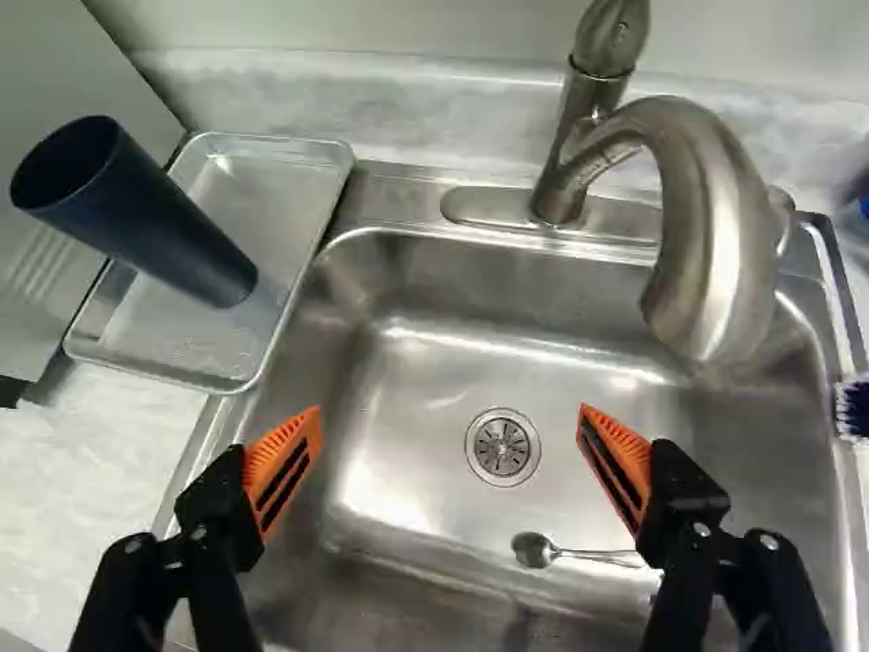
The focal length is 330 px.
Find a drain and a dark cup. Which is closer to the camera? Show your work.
Drain: pixel (504, 448), depth ≈ 49.9 cm
Dark cup: pixel (148, 216), depth ≈ 24.2 cm
Depths: 24.2 < 49.9
Answer: dark cup
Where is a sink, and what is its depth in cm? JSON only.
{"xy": [408, 501], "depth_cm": 47.6}
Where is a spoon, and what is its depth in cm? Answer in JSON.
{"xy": [532, 549], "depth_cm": 44.3}
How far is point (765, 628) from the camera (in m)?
0.082
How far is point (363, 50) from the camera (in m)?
0.351
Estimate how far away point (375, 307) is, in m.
0.512
